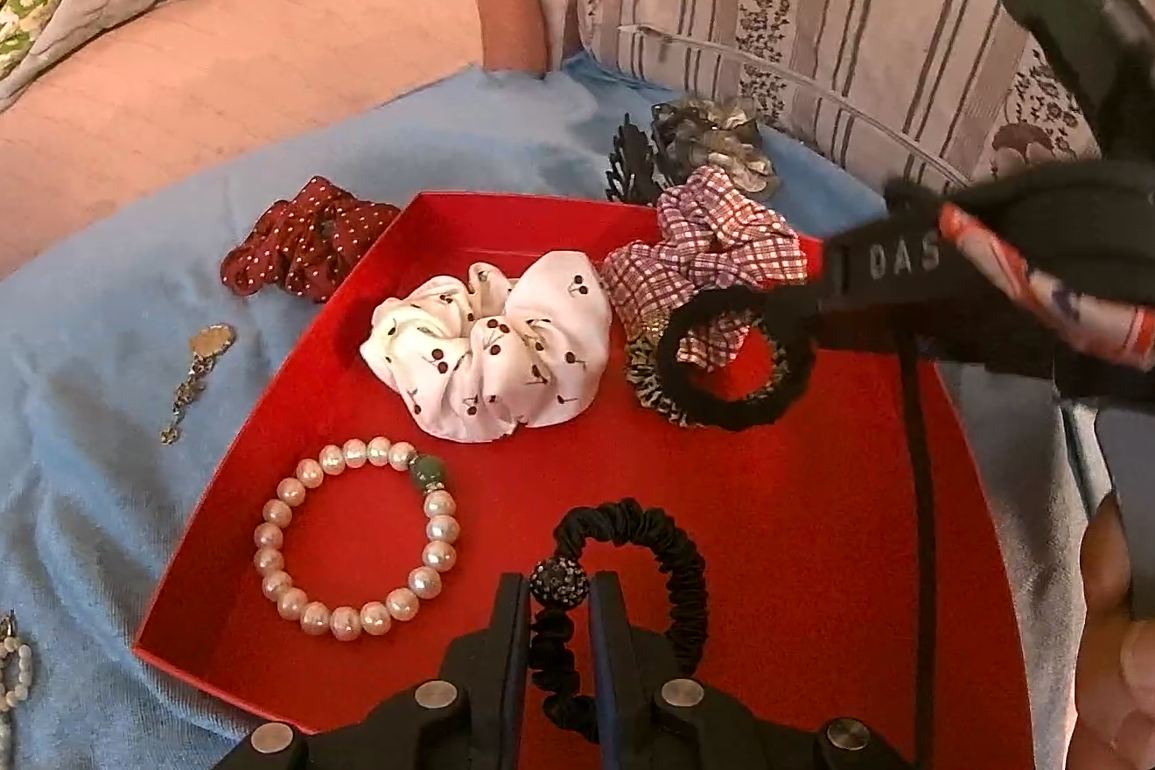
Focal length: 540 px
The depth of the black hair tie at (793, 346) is 16.5 cm.
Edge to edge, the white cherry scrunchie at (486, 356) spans 7.9 cm.
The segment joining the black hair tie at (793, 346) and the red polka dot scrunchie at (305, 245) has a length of 22.1 cm.
